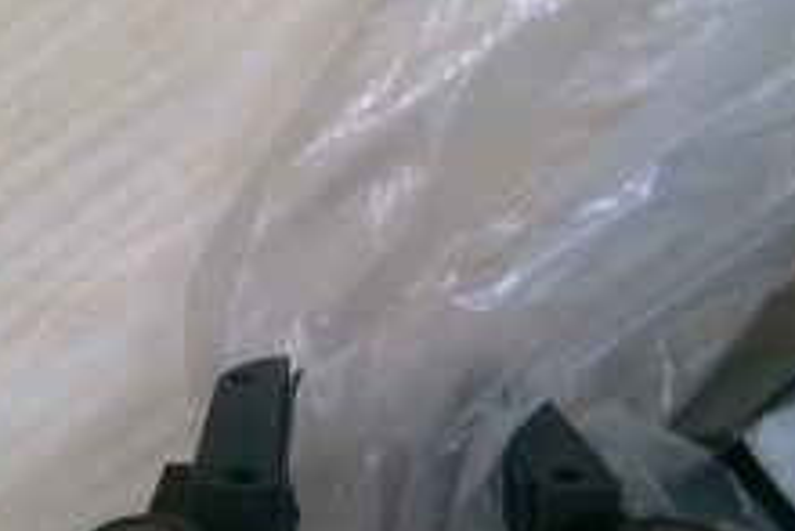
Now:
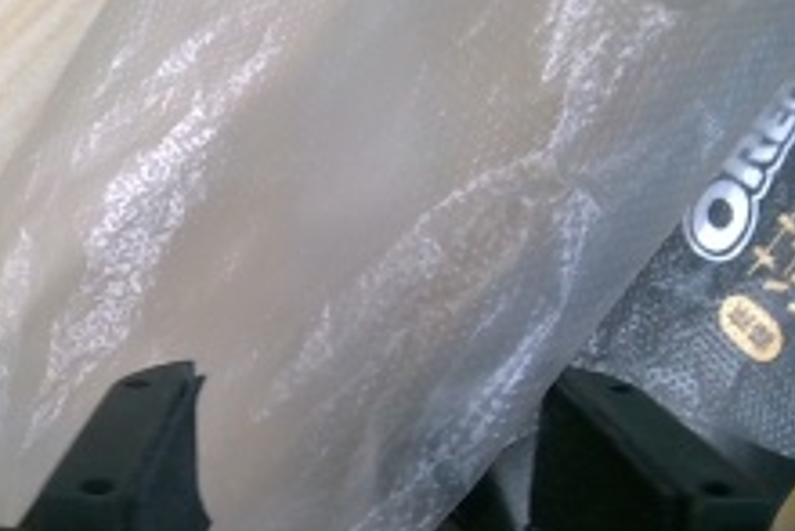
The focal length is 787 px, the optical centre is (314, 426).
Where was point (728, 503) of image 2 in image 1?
on the gripper
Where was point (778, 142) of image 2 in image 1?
out of view
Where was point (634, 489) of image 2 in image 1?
on the gripper
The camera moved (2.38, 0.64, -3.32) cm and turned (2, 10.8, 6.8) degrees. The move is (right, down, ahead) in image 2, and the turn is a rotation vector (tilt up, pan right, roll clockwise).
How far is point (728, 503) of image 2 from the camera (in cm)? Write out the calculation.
Match in image 1: it moves with the camera, so can't triangulate
Estimated depth ≈ 7.4 cm
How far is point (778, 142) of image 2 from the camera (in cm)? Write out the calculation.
Match in image 1: out of view, so can't triangulate
Estimated depth ≈ 12.9 cm
